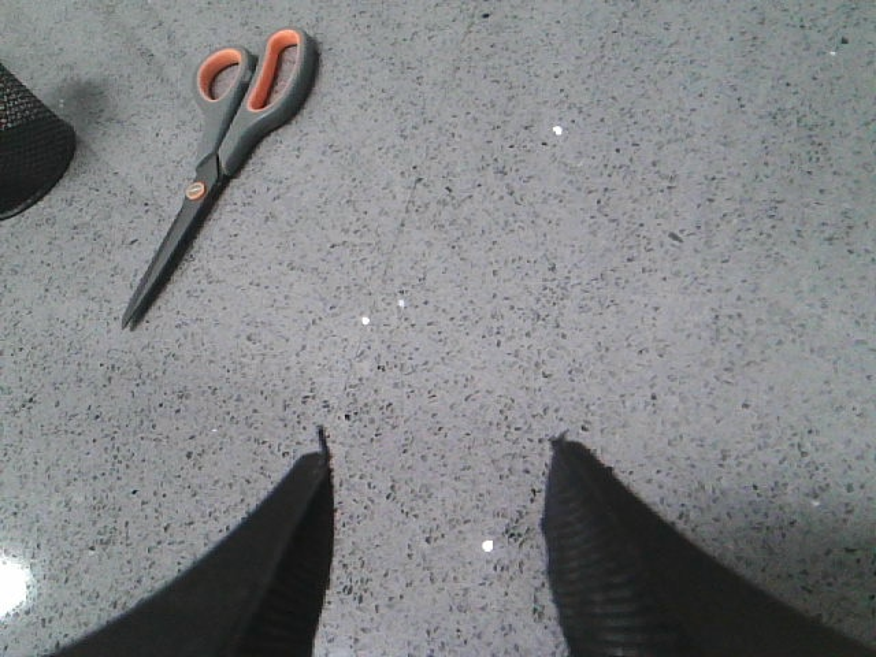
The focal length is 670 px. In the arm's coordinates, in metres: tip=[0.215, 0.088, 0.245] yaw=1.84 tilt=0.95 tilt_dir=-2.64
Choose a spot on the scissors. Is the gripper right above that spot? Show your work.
Scissors: pixel (241, 115)
Going straight down, the gripper lands at: (574, 603)
Offset right in the picture ≈ -0.146 m
Offset up in the picture ≈ 0.261 m
Picture right, in the arm's axes = (cos(yaw), sin(yaw)) = (cos(1.84), sin(1.84)) = (-0.266, 0.964)
Picture up, in the arm's axes = (-sin(yaw), cos(yaw)) = (-0.964, -0.266)
Move = offset right · picture right + offset up · picture up = -0.146 · (-0.266, 0.964) + 0.261 · (-0.964, -0.266) = (-0.213, -0.210) m
Goal = tip + move = (0.215, 0.088) + (-0.213, -0.210) = (0.002, -0.122) m
Length of the move = √((-0.213)² + (-0.210)²) = 0.299 m
Lined up (within 0.02 m)? 0.299 ≥ 0.02, so no
